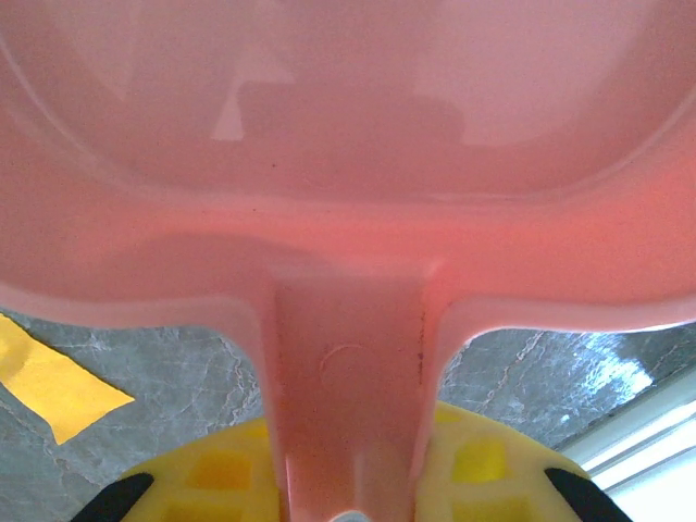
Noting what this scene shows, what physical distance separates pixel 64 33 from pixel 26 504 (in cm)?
23.2

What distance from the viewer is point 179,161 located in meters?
0.077

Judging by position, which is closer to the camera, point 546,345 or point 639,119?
point 639,119

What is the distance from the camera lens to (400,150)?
3.04 inches

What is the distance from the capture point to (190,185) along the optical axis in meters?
0.078

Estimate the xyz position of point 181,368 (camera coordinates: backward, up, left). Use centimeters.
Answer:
(-14.5, -3.6, 5.5)

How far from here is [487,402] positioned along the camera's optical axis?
173 millimetres

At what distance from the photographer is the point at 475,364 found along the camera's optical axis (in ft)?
0.509

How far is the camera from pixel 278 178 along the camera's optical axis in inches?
3.05

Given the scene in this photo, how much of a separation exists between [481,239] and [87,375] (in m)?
0.139

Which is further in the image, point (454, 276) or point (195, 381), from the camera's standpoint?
point (195, 381)

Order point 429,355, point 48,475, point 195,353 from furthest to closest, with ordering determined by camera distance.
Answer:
point 48,475 > point 195,353 > point 429,355

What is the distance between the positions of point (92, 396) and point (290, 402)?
0.402ft

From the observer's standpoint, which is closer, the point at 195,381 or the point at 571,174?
the point at 571,174

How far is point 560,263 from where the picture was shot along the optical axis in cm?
6.5

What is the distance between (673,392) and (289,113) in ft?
0.650

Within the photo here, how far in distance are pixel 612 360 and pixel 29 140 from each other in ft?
0.615

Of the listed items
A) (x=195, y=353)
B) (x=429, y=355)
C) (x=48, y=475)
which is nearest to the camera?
(x=429, y=355)

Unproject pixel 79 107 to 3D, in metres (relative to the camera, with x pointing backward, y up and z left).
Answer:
(-0.074, 0.027, 0.046)

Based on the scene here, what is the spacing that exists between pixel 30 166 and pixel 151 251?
0.090 ft

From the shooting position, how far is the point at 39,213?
66 mm

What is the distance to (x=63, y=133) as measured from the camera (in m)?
0.074

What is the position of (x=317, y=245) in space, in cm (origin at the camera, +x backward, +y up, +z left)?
(-6.5, 0.3, 0.4)
